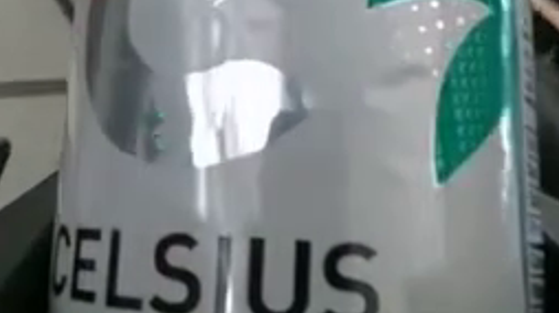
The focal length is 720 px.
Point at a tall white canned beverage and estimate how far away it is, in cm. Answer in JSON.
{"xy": [298, 267], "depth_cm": 6.2}
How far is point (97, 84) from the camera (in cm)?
7.5
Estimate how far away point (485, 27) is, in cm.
7.1
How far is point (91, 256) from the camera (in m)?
0.069
